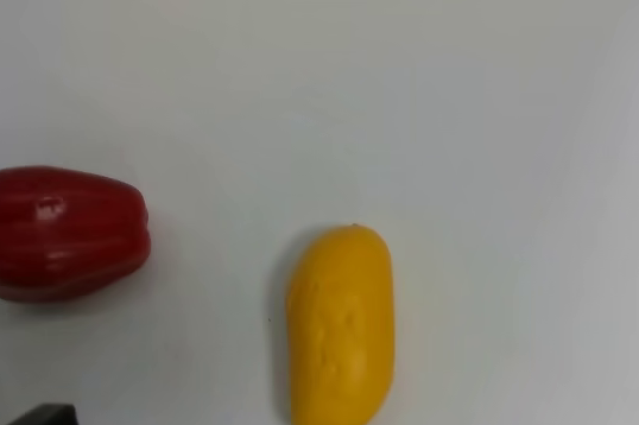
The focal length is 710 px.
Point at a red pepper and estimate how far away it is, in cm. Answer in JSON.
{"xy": [67, 232], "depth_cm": 36.0}
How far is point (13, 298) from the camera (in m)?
0.369
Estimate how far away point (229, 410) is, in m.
0.400
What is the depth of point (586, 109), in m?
0.431
